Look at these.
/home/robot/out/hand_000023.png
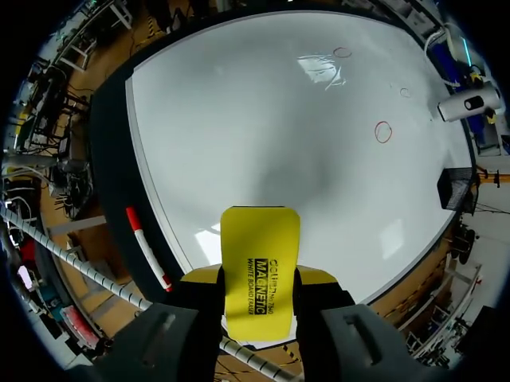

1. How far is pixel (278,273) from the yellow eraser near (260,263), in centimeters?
The actual distance between pixel (278,273) and the yellow eraser near (260,263) is close to 1.2cm.
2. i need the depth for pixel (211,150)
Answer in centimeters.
The camera sees pixel (211,150) at a depth of 19.8cm.
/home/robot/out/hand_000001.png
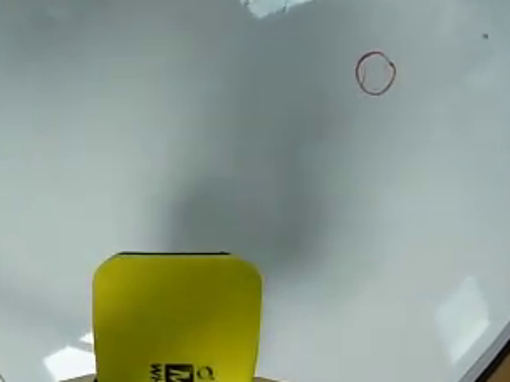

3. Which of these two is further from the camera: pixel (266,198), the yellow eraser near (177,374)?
Between pixel (266,198) and the yellow eraser near (177,374), the one lying at greater depth is pixel (266,198).
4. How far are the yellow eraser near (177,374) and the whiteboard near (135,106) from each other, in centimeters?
The Euclidean distance from the yellow eraser near (177,374) to the whiteboard near (135,106) measures 17.3cm.
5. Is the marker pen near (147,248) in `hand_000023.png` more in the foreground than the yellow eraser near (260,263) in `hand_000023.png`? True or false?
false
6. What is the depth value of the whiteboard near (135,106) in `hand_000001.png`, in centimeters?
The z-distance from the camera to the whiteboard near (135,106) in `hand_000001.png` is 21.1cm.
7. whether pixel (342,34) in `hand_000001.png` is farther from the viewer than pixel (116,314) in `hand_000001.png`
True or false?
true
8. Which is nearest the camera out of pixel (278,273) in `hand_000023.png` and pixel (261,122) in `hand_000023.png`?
Checking pixel (278,273) in `hand_000023.png` against pixel (261,122) in `hand_000023.png`, the one with less depth is pixel (278,273) in `hand_000023.png`.
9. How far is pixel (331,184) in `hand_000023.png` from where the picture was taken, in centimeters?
The camera depth at pixel (331,184) in `hand_000023.png` is 20.0cm.
